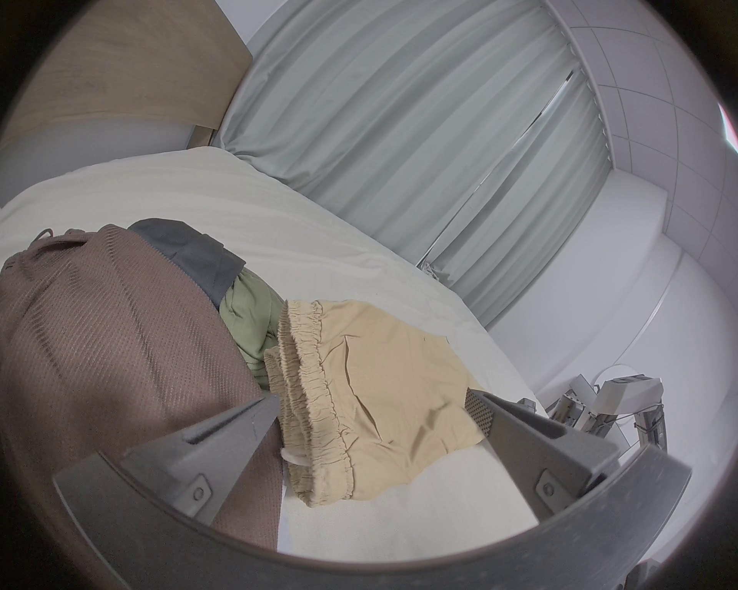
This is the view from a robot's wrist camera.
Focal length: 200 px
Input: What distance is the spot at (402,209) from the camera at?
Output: 1.134 meters
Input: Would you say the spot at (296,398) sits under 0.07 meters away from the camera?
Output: no
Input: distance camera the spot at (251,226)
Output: 0.368 meters
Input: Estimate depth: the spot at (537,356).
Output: 1.582 meters
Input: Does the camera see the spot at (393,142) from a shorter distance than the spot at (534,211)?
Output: yes
